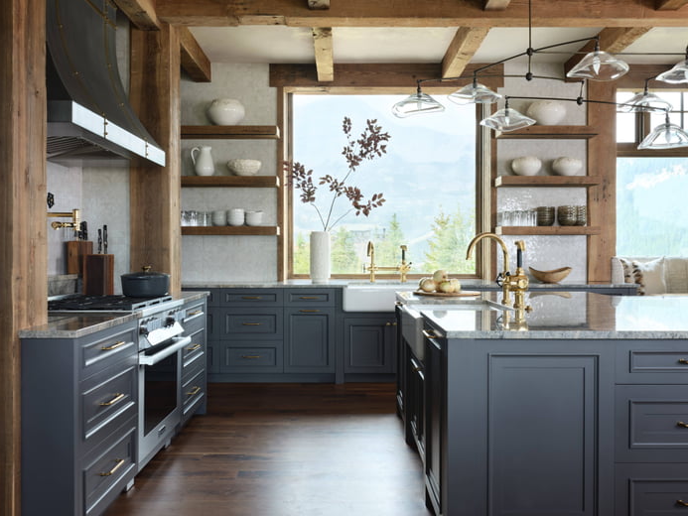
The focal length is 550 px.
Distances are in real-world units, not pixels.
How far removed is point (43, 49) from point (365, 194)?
11.6 ft

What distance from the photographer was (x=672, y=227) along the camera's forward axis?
5.49 meters

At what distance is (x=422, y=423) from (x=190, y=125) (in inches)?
146

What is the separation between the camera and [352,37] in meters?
4.58

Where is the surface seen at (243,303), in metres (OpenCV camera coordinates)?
(-0.86, 0.39, 4.71)

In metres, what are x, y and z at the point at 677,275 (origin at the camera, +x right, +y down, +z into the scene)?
(3.03, 0.16, 4.99)

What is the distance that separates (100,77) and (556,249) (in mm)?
4144

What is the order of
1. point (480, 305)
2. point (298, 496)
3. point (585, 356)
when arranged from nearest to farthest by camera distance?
point (585, 356)
point (298, 496)
point (480, 305)

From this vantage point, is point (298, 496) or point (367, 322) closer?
point (298, 496)

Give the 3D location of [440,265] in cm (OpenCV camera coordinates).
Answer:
(97, 7, 551)

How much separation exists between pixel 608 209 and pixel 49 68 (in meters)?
4.75

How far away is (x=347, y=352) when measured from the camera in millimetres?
4707

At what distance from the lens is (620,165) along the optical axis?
549cm

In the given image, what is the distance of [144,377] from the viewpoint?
2725mm

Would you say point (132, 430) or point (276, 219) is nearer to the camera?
point (132, 430)

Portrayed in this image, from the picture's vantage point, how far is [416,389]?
9.09 ft

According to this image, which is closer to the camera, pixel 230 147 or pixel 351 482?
pixel 351 482

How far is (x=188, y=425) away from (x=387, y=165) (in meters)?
3.15

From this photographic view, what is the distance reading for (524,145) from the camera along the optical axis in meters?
5.23

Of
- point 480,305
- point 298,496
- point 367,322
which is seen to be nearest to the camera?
point 298,496

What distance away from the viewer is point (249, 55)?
195 inches

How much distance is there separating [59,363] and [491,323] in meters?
1.66

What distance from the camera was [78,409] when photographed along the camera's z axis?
211cm
